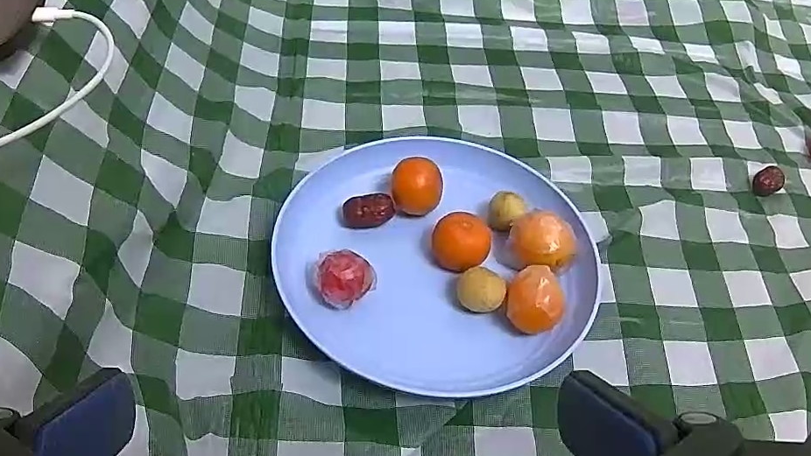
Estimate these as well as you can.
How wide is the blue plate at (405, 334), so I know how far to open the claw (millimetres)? About 196 millimetres
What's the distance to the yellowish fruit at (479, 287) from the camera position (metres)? About 0.365 metres
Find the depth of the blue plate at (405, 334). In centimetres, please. About 36.3 centimetres
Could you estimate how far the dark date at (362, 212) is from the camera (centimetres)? About 40.8 centimetres
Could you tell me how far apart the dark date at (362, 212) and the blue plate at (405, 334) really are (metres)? About 0.086 metres
